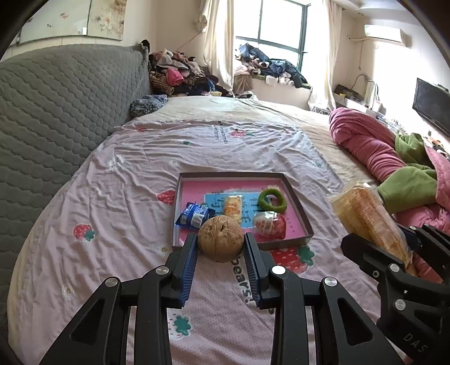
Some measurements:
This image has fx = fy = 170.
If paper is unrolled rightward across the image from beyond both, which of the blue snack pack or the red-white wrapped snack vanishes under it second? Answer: the red-white wrapped snack
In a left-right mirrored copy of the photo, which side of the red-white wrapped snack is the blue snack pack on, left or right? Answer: right
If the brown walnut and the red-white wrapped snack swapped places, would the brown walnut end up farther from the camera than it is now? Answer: yes
